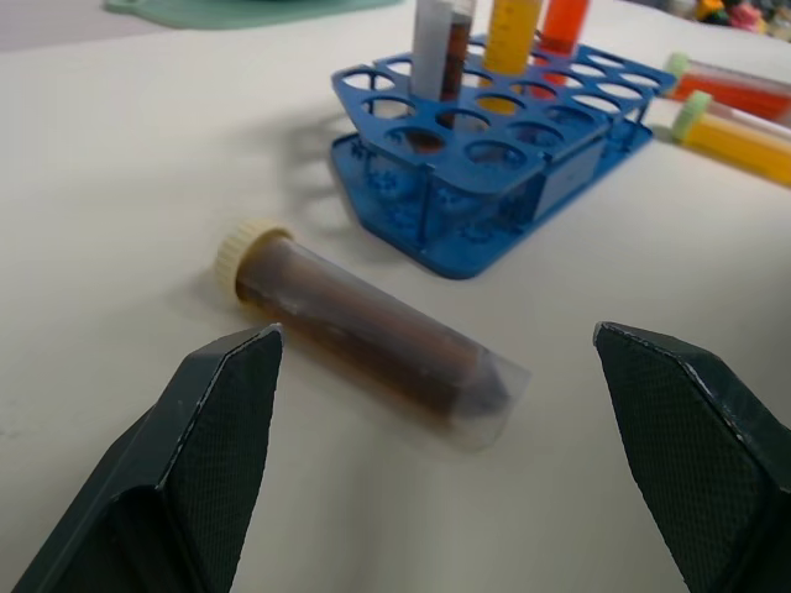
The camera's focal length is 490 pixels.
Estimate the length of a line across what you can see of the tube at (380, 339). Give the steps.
Real size ≈ 12.3 cm
Edges: (220, 247), (507, 413)
Apparent size = √((507 - 220)² + (413 - 247)²) = 332 px
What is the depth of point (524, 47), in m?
0.298
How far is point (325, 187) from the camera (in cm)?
27.3
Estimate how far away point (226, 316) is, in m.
0.193
